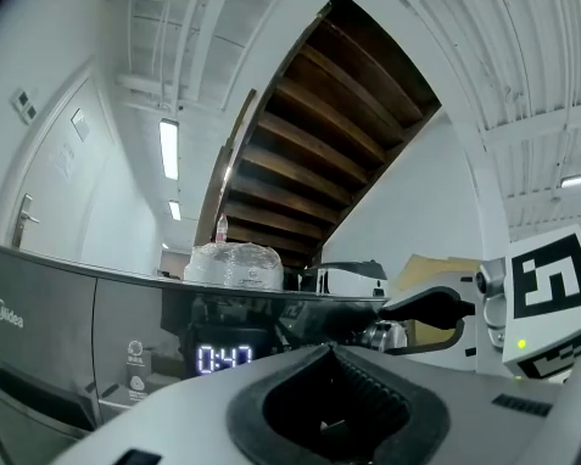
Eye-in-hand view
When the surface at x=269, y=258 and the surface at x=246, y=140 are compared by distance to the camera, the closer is the surface at x=269, y=258.
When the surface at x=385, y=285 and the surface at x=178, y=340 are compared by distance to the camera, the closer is the surface at x=178, y=340.
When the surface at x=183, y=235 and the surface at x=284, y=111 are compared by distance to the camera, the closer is the surface at x=284, y=111.
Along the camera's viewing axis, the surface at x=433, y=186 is 4 ft out.
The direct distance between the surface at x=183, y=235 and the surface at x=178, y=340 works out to 19 ft.
